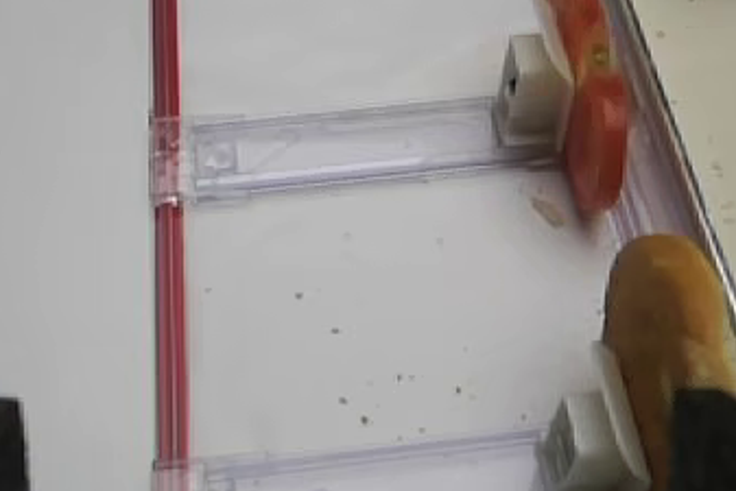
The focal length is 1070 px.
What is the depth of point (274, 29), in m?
0.443
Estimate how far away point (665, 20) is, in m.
0.439
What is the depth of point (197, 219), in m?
0.392
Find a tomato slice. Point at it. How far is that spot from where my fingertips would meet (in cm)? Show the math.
Where the fingertips would meet: at (350, 467), depth: about 12.1 cm
Tomato slice: at (597, 127), depth: about 35.0 cm
Forward = object depth - fingertip depth = 35.0 - 12.1 = 22.9 cm
Right of the fingertips: about 8.3 cm
Down from the fingertips: about -5.8 cm
Distance = sqrt(forward^2 + right^2 + down^2) = sqrt(22.9^2 + 8.3^2 + (-5.8)^2) = 25.0 cm
